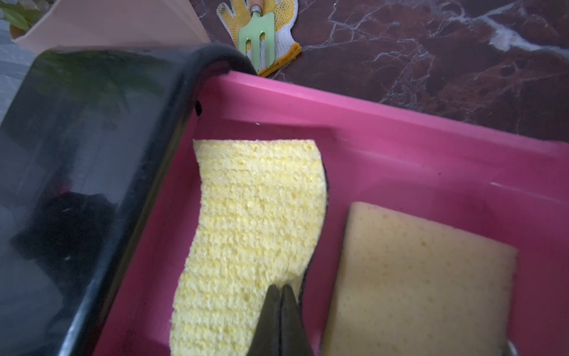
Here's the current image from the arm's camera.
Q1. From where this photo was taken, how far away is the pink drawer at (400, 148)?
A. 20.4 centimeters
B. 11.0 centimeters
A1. B

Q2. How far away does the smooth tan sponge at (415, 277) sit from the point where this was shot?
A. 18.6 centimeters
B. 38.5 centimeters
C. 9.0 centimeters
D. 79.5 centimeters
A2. C

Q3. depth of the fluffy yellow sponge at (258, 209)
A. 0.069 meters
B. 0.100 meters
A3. B

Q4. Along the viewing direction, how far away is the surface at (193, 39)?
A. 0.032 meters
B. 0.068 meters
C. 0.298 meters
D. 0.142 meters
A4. C

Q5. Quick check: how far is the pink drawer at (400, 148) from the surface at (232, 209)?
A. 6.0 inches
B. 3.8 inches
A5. B

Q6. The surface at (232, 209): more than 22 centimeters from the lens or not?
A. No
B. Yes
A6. A

